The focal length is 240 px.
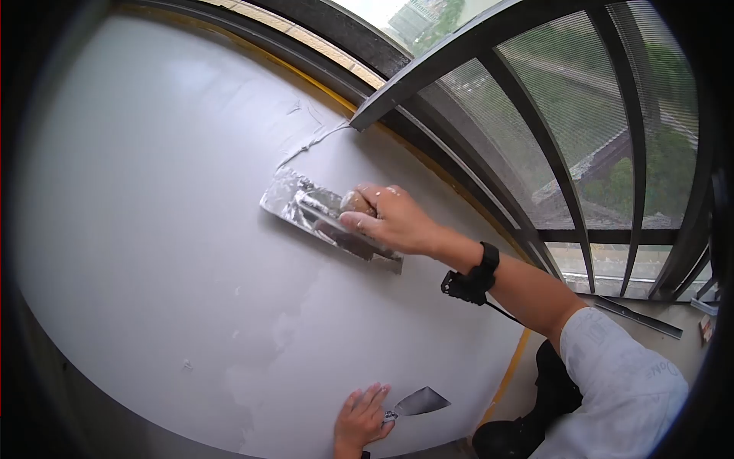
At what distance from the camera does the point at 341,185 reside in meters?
0.37

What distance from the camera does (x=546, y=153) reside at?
0.713ft

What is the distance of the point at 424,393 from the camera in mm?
327

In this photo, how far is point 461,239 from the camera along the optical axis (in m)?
0.27

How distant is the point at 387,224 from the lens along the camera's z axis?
28.0 centimetres

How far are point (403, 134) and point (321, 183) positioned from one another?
167mm

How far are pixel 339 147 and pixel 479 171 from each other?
229 millimetres

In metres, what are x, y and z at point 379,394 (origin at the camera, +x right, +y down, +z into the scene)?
(0.022, 0.331, 0.384)

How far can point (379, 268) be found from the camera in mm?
384

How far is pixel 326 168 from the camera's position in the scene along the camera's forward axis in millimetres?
357

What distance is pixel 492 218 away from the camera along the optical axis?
507 millimetres

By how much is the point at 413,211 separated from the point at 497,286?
149 millimetres

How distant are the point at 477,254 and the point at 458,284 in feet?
0.22

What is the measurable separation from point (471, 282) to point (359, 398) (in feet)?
1.01

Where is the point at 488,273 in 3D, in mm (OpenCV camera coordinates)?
(146, 55, 259)

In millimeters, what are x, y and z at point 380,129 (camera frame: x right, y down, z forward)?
(19, -173, 388)

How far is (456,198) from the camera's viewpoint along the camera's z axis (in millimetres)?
490

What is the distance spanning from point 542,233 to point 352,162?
0.44 meters
